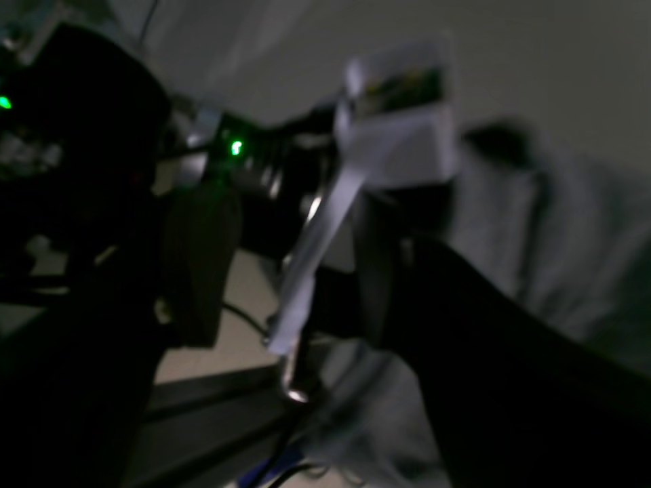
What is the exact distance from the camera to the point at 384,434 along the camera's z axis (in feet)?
0.75

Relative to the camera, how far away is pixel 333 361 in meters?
0.24

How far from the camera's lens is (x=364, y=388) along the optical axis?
0.24 metres

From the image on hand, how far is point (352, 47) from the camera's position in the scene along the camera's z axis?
0.30m

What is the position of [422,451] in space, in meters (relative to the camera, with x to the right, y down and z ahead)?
(0.056, 0.121, 0.222)

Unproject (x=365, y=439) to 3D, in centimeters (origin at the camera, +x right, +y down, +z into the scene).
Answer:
(2.3, 11.9, 23.0)

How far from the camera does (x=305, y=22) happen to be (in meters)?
0.32

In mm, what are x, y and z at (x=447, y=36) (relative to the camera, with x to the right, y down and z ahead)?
(87, -151, 280)

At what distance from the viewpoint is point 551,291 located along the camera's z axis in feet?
0.75

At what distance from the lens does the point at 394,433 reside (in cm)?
22.8

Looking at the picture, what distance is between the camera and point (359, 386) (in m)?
0.24

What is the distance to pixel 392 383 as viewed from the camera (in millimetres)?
234
